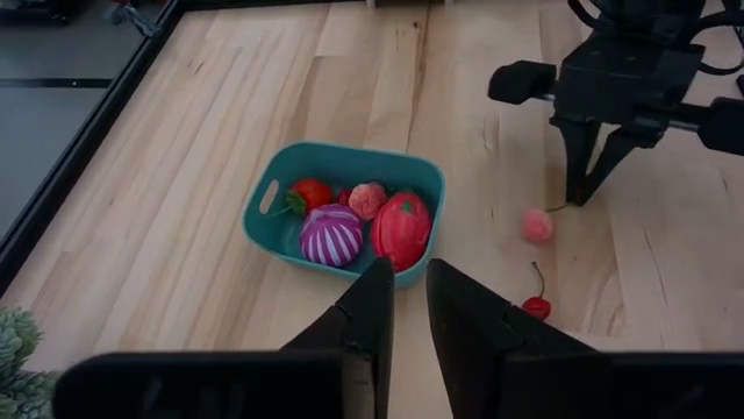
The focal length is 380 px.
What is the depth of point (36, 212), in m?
0.41
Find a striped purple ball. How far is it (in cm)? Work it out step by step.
Position in the image: (334, 233)
Endpoints: (299, 235), (363, 235)
Size in the image = 363 - 299 = 64 px
Physical size ≈ 5.3 cm
Depth = focal length * physical size / size in the image = 380 * 5.3 / 64 = 31.5 cm
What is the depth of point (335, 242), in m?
0.30
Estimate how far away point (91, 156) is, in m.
0.46
